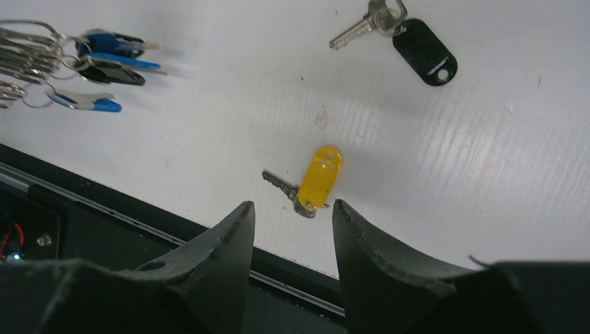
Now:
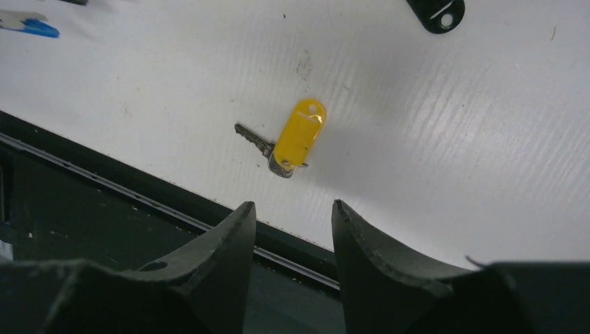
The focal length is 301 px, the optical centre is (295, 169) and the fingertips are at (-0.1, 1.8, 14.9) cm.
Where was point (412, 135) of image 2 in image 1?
[422, 174]
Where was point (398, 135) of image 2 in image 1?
[410, 175]
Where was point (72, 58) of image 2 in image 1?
[129, 125]
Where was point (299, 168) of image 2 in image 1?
[321, 208]
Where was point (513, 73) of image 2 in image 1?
[508, 116]
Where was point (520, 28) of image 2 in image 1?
[509, 77]
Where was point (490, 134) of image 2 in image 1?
[495, 171]
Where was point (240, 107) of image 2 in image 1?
[266, 156]
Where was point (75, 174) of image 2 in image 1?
[119, 220]
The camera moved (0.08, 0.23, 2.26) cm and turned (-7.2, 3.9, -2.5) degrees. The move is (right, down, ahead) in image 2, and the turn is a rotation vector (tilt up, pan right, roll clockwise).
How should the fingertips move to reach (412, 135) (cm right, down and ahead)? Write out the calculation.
In image 1: (422, 174)
Lens distortion: small, but the shift is too small to rely on once the turn is undone
Depth by eye ≈ 18.2 cm
Right of the camera = (x − centre x) × depth / focal length = (412 − 295) × 18.2 / 301 = 7.1 cm
Down from the camera = (y − centre y) × depth / focal length = (135 − 169) × 18.2 / 301 = -2.1 cm
From the fingertips = (right, down, depth) − fingertips = (7.1, -2.1, 18.2) − (-0.1, 1.8, 14.9) = (7.2, -3.9, 3.3) cm
If I closed now, would that point be between the fingertips? no
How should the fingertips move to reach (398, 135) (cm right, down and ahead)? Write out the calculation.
In image 1: (410, 175)
Lens distortion: small
With the camera's turn undone = (410, 175) rotated by (7.2, -3.9, 2.5) degrees = (388, 142)
Shift in x = 388 − 398 = -10 px
Pixels from centre = 388 − 295 = 93 px
Depth = (focal length × move right − pixels from centre × move ahead) / shift = (301 × 0.08 − 93 × 2.26) / (-10) = (24.08 − 210.18) / (-10) = -186.1 / (-10) = 18.6 cm
Right of the camera = (x − centre x) × depth / focal length = (398 − 295) × 18.6 / 301 = 6.4 cm
Down from the camera = (y − centre y) × depth / focal length = (135 − 169) × 18.6 / 301 = -2.1 cm
From the fingertips = (right, down, depth) − fingertips = (6.4, -2.1, 18.6) − (-0.1, 1.8, 14.9) = (6.5, -3.9, 3.7) cm
If I closed now, would that point be between the fingertips? no
